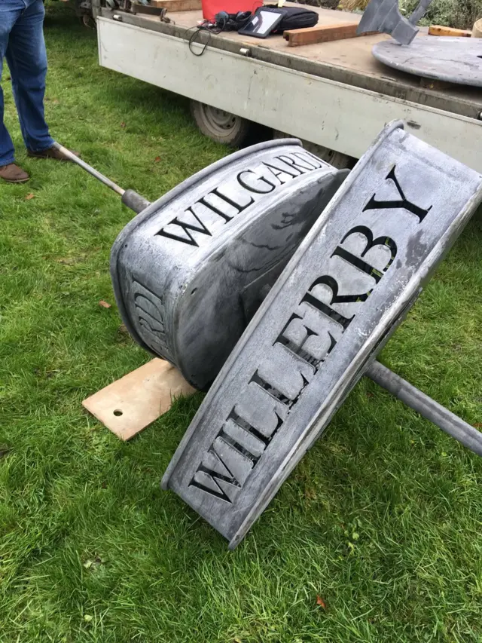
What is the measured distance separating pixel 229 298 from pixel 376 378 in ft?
2.17

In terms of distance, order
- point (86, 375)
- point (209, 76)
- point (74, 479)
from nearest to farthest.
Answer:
point (74, 479)
point (86, 375)
point (209, 76)

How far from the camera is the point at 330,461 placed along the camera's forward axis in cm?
219

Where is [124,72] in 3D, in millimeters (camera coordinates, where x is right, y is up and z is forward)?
(-1238, 2644, 5246)

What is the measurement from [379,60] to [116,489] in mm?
3271

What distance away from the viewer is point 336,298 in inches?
57.6

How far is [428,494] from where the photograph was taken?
2.08 meters

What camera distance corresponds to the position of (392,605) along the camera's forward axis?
1741mm

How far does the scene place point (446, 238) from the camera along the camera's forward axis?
143 cm

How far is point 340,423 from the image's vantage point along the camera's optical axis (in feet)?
7.68

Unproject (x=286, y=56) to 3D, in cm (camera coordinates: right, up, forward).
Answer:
(35, 203, 377)

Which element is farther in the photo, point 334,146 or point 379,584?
point 334,146

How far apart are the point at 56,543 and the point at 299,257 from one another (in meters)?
1.40

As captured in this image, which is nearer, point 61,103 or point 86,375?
point 86,375

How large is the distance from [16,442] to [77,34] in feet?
29.7

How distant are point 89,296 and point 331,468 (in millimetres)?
1805

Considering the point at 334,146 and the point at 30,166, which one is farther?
the point at 30,166

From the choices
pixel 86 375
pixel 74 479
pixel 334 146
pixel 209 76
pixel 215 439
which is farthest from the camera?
pixel 209 76

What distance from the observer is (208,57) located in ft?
14.0

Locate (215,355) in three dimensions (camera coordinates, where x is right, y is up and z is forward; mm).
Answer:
(-99, -132, 1926)

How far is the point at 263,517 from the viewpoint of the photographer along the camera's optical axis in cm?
197

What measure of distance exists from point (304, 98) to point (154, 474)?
2979 millimetres

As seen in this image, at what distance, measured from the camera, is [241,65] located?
4.07 m
